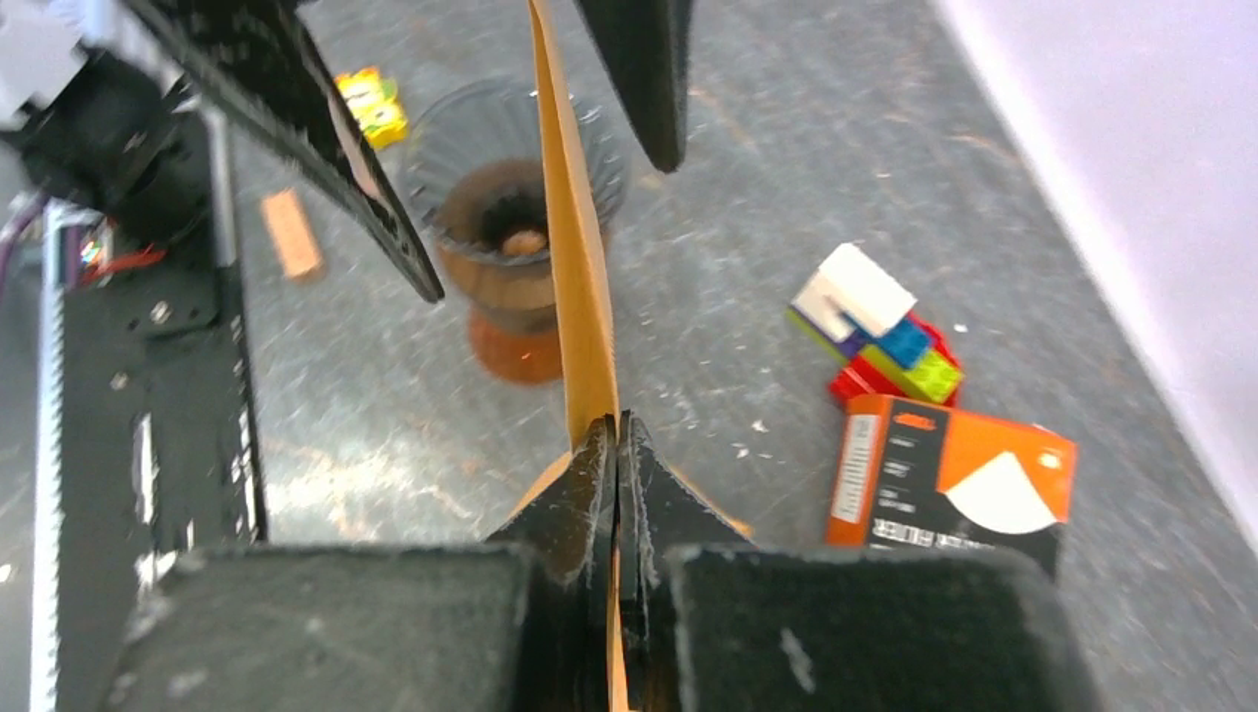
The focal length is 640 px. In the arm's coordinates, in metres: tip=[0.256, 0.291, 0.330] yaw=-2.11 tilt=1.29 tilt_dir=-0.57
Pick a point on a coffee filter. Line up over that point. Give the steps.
Coffee filter: at (577, 295)
Spot straight below the gripper: (566, 560)
Gap right in the image ≈ -0.011 m
Gap up in the image ≈ 0.021 m
Image right, in the arm's axes = (cos(yaw), sin(yaw)) = (cos(-2.11), sin(-2.11)) = (-0.513, -0.858)
Image up, in the arm's axes = (-sin(yaw), cos(yaw)) = (0.858, -0.513)
Move = gap right × image right + gap up × image up = -0.011 × (-0.513, -0.858) + 0.021 × (0.858, -0.513) = (0.024, -0.001) m
New position = tip + move = (0.256, 0.291) + (0.024, -0.001) = (0.280, 0.290) m
Length of the move = √(0.024² + (-0.001)²) = 0.024 m
Lined up already (within 0.02 m)? 0.024 ≥ 0.02, so no
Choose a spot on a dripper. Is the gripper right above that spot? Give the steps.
Dripper: at (475, 208)
Spot straight below the gripper: (566, 560)
Gap right in the image ≈ -0.064 m
Gap up in the image ≈ 0.175 m
Image right, in the arm's axes = (cos(yaw), sin(yaw)) = (cos(-2.11), sin(-2.11)) = (-0.513, -0.858)
Image up, in the arm's axes = (-sin(yaw), cos(yaw)) = (0.858, -0.513)
Move = gap right × image right + gap up × image up = -0.064 × (-0.513, -0.858) + 0.175 × (0.858, -0.513) = (0.183, -0.035) m
New position = tip + move = (0.256, 0.291) + (0.183, -0.035) = (0.439, 0.256) m
Length of the move = √(0.183² + (-0.035)²) = 0.186 m
Lined up (within 0.02 m)? 0.186 ≥ 0.02, so no
